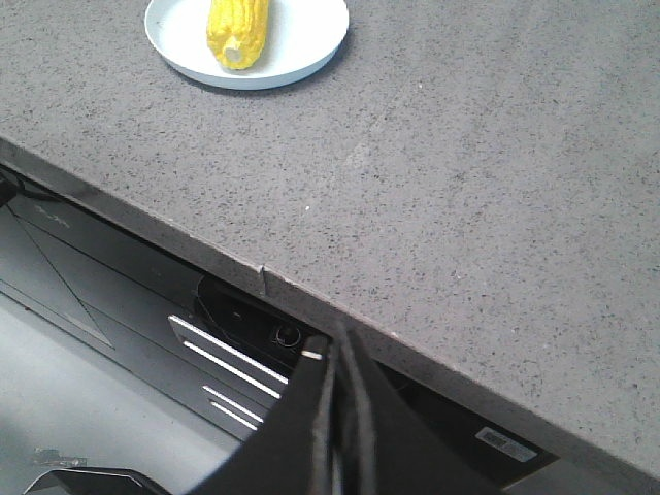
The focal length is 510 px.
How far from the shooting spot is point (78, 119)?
1.334ft

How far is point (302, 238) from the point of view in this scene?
13.75 inches

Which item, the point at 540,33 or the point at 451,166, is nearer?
the point at 451,166

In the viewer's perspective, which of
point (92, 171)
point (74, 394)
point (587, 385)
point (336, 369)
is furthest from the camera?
point (74, 394)

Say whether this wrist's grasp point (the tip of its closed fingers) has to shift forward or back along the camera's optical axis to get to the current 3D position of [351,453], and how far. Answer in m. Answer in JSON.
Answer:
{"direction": "back", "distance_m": 0.036}

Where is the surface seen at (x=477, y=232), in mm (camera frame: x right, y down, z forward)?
(107, -2, 359)

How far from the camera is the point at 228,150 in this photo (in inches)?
15.55

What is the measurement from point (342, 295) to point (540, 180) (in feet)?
0.607

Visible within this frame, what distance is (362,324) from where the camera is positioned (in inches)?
12.54

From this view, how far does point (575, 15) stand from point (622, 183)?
230 millimetres

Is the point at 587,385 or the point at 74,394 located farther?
the point at 74,394

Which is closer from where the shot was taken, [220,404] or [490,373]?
[490,373]

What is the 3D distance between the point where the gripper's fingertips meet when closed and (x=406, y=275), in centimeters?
22.5

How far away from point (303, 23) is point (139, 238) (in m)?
0.255

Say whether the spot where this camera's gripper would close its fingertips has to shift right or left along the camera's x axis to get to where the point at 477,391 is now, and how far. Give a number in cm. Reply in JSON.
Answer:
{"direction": "right", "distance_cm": 8.7}

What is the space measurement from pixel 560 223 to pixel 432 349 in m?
0.143

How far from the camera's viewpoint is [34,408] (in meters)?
1.130

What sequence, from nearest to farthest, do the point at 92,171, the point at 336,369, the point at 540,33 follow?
the point at 336,369 < the point at 92,171 < the point at 540,33

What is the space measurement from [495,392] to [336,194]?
0.558 ft

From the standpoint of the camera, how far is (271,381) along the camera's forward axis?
0.565 meters

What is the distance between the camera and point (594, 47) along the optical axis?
1.621 ft

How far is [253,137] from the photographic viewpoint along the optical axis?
40.4 cm

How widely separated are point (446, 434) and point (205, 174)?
0.902ft

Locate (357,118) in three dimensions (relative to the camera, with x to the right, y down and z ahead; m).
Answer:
(0.025, -0.098, 0.423)

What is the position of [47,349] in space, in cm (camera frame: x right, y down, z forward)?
(-65.7, 26.8, 120.8)

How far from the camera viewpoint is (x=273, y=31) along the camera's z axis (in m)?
0.484

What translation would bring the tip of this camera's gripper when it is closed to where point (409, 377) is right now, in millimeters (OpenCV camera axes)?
(52, 63, 222)
